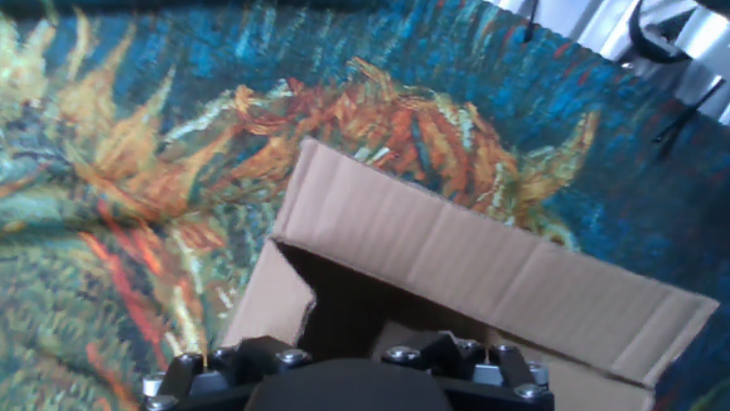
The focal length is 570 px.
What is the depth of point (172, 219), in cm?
41.6
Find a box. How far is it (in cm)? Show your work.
Pixel: (385, 262)
Edges: (268, 241), (651, 394)
Size in the image = √((651 - 268)² + (394 - 241)²) = 412 px
True size ≈ 20.0 cm
Distance = focal length · true size / size in the image = 570 · 20.0 / 412 = 27.7 cm
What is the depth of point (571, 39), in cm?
40.0
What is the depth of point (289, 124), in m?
0.409
